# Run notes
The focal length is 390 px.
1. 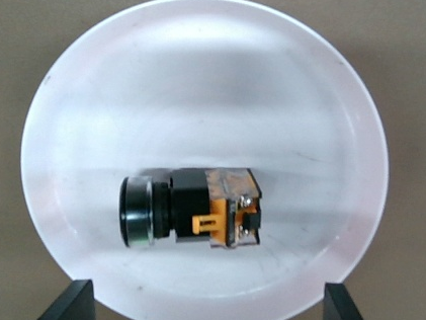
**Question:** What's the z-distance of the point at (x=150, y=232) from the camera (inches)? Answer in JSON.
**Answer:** {"result_in": 7.5}

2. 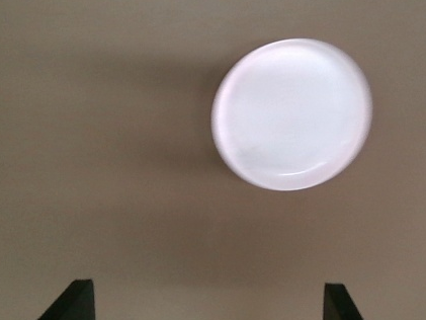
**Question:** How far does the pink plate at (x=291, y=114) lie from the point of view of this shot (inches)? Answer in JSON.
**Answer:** {"result_in": 18.8}

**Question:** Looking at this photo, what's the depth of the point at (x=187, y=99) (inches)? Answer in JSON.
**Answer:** {"result_in": 18.4}

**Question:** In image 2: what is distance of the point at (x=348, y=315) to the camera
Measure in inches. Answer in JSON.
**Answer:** {"result_in": 4.8}

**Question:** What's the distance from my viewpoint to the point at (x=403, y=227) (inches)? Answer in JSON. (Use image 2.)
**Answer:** {"result_in": 21.2}

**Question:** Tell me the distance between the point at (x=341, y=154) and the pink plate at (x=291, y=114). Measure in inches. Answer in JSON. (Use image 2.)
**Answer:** {"result_in": 3.2}

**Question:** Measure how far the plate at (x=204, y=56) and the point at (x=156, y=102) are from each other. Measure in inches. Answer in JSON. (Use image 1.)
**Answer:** {"result_in": 1.4}

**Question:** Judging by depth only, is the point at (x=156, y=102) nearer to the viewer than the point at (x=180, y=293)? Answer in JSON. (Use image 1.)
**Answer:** {"result": true}

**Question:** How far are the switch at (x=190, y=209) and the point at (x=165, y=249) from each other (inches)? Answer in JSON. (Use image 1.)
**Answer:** {"result_in": 2.3}

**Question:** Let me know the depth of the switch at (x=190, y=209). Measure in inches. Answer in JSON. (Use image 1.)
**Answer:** {"result_in": 7.4}

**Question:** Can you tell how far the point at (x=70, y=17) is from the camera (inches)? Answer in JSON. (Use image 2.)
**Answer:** {"result_in": 17.1}

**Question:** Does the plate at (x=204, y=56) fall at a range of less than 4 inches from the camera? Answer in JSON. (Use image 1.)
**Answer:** {"result": false}

